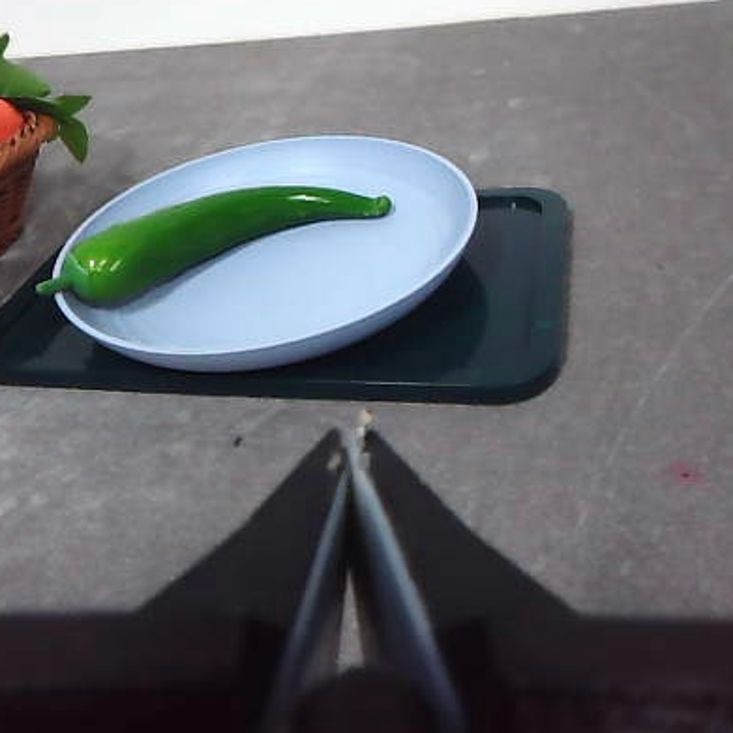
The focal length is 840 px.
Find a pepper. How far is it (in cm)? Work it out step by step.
Pixel: (145, 252)
Endpoints: (36, 290), (341, 189)
Span in pixels = √((341 - 36)² + (290 - 189)²) = 321 px
True span ≈ 15.9 cm
Depth = focal length · true span / span in pixels = 840 · 15.9 / 321 = 41.6 cm
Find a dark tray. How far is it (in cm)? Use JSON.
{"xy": [482, 342], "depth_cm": 34.2}
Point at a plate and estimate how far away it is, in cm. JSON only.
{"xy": [295, 295], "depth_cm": 39.0}
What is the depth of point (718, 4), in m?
0.65
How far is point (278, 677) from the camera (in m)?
0.07
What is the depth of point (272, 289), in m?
0.40
